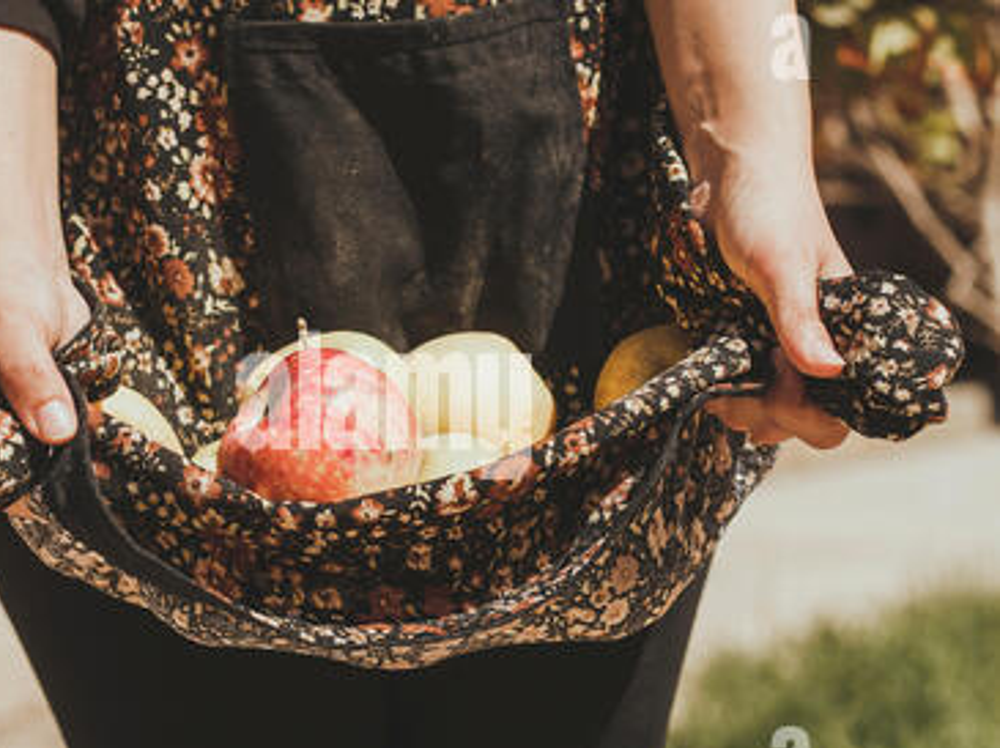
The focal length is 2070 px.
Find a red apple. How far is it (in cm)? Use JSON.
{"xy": [321, 431], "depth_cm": 85.6}
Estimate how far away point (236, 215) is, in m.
0.917
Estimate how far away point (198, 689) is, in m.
0.964
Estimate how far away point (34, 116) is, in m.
0.852
